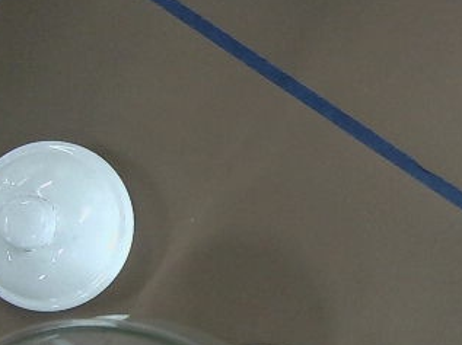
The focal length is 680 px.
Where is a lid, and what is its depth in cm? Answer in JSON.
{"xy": [51, 213], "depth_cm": 40.8}
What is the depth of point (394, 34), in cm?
43.4
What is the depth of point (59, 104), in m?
0.45
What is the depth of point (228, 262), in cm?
43.1
